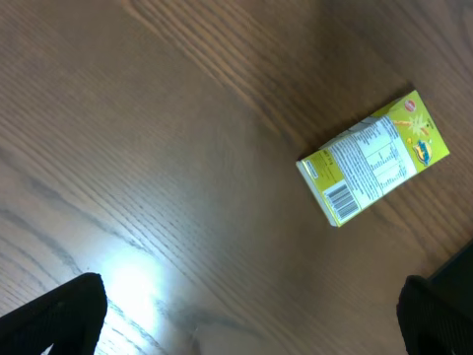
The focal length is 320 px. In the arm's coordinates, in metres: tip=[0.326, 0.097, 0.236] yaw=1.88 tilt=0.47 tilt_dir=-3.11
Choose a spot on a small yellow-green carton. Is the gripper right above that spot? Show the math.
Small yellow-green carton: at (392, 144)
Going straight down, the gripper lands at: (216, 208)
Error right in the picture ≈ 0.177 m
Error up in the picture ≈ 0.069 m
Picture right, in the arm's axes = (cos(yaw), sin(yaw)) = (cos(1.88), sin(1.88)) = (-0.304, 0.953)
Picture up, in the arm's axes = (-sin(yaw), cos(yaw)) = (-0.953, -0.304)
Move = error right · picture right + error up · picture up = 0.177 · (-0.304, 0.953) + 0.069 · (-0.953, -0.304) = (-0.120, 0.148) m
New position = tip + move = (0.326, 0.097) + (-0.120, 0.148) = (0.206, 0.245) m
Distance to move = √((-0.120)² + 0.148²) = 0.191 m
Lined up (within 0.02 m)? 0.191 ≥ 0.02, so no
